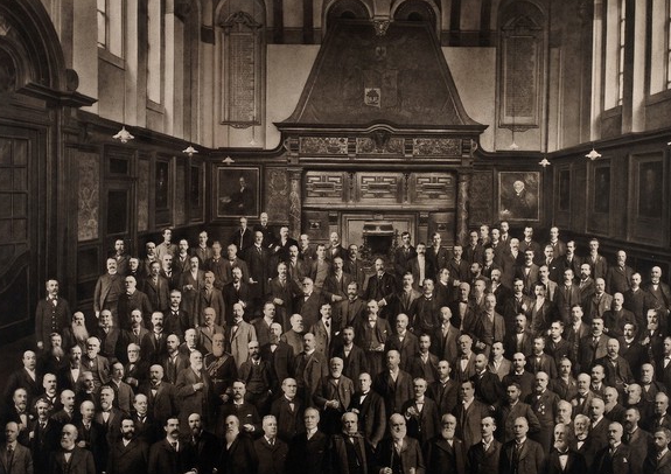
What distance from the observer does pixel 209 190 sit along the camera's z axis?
1073cm

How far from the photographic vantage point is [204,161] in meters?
10.8

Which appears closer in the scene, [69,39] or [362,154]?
[69,39]

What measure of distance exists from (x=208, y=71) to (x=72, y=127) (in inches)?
101

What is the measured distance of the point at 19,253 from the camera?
25.2 feet

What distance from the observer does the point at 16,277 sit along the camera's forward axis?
24.8 ft

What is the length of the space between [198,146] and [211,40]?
5.65 feet

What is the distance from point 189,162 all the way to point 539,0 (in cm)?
597

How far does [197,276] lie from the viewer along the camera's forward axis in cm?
970

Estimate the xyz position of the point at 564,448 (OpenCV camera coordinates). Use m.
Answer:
(2.61, 2.41, 7.38)

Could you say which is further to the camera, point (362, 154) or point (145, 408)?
point (362, 154)

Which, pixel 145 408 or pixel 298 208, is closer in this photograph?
pixel 145 408

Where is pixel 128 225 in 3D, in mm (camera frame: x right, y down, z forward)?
(-3183, -170, 10024)

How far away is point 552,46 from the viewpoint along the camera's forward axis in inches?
390

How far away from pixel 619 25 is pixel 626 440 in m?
5.56

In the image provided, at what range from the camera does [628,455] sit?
729 cm

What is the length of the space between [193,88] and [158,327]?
4.23 metres

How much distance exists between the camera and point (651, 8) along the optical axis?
8.48 metres

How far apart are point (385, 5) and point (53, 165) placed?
18.3 feet

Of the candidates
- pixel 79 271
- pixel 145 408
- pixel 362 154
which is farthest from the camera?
pixel 362 154

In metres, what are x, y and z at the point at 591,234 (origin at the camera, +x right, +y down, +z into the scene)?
(3.76, -0.04, 9.54)

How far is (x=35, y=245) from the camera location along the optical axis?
799 cm

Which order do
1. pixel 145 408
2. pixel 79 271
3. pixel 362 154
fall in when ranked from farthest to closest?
pixel 362 154 → pixel 79 271 → pixel 145 408
